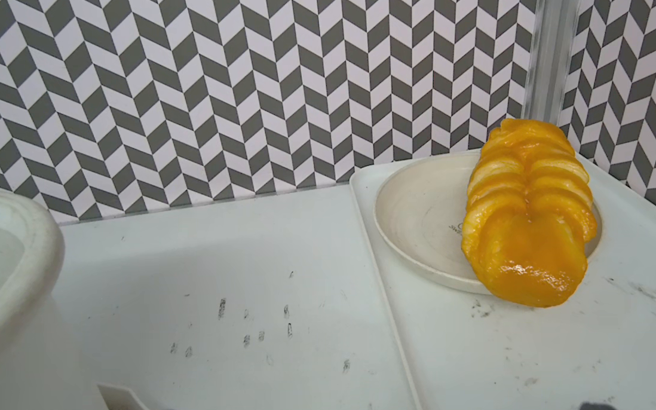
The range from the camera to the plate located at (415, 213) is 413mm.
Comparing the white tray located at (502, 376) with the white pot located at (30, 226), the object at greater depth is the white tray.
As far as I can tell, the point at (423, 160) is 459mm from the camera.
The depth of the point at (319, 94) is 438mm.
The point at (192, 402) is at a depth of 269mm.
Going straight from the white tray located at (502, 376) to the plate located at (415, 213) covers 187mm.
As far as I can tell, the point at (344, 104) is 445mm from the camera.
Along the camera's viewing axis, the point at (386, 167) is 476mm out.
